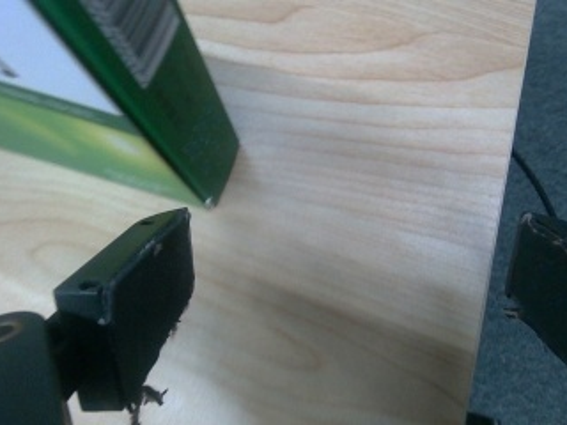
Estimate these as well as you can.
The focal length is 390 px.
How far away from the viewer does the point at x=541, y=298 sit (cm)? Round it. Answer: Roughly 8 centimetres from the viewpoint.
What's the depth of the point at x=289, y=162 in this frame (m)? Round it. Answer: Looks like 0.14 metres.
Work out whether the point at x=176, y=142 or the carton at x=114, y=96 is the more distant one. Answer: The point at x=176, y=142, by depth.
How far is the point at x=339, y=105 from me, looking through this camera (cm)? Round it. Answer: It's 14 centimetres away.
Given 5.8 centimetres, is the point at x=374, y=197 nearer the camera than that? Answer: No
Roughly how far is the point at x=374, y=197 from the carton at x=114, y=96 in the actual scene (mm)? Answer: My estimate is 85 millimetres.
